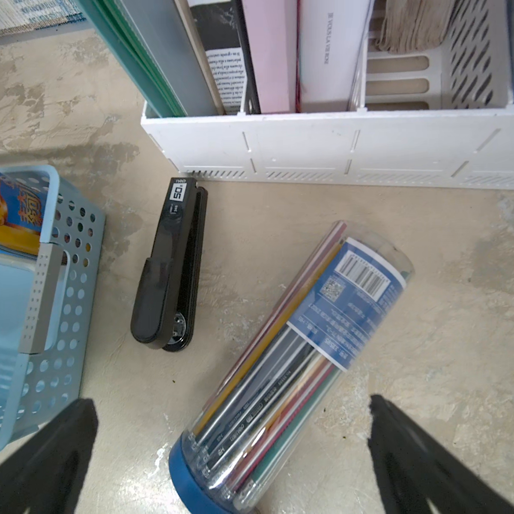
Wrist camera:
distance camera to the blue cap: 18 centimetres.
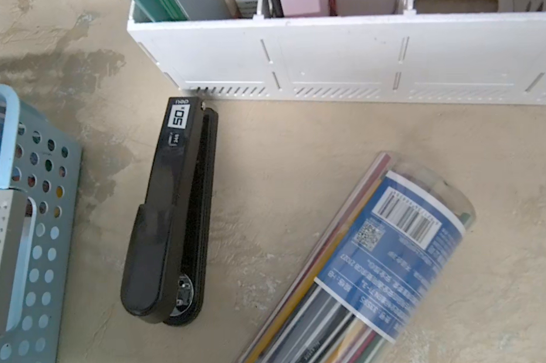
distance camera to the black stapler: 24 centimetres.
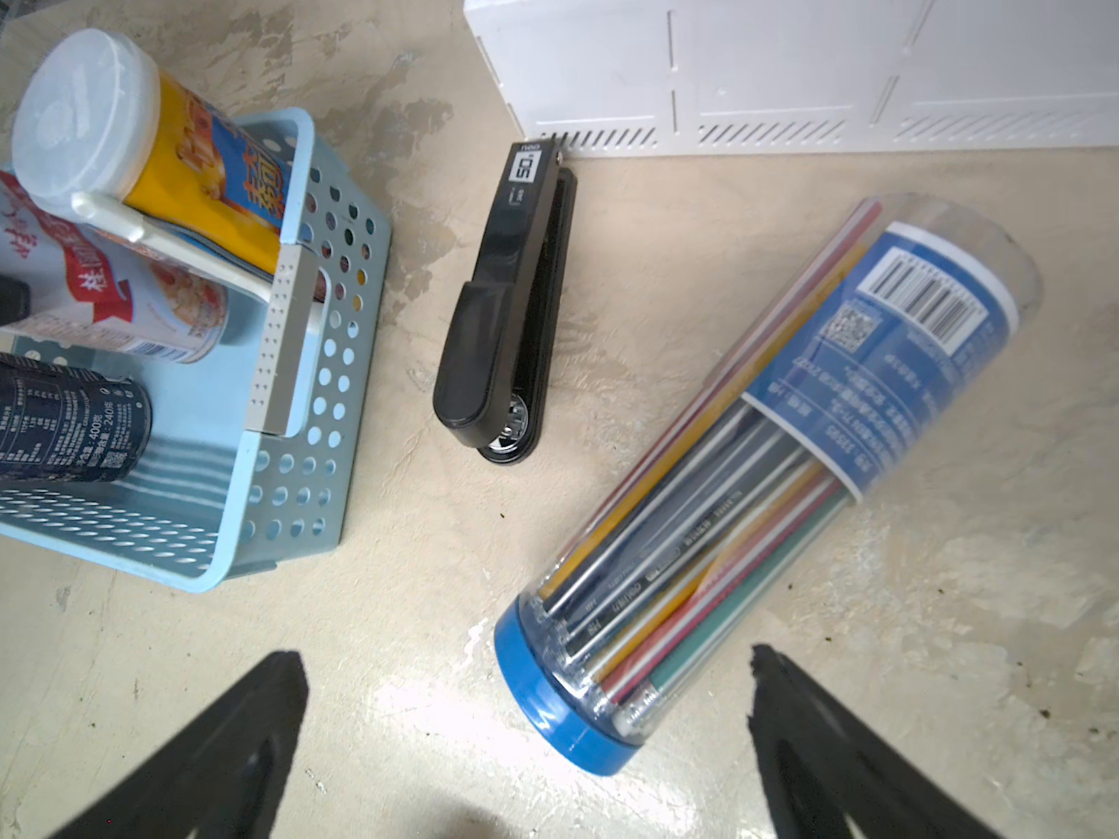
distance camera to the light-blue basket: 20 centimetres.
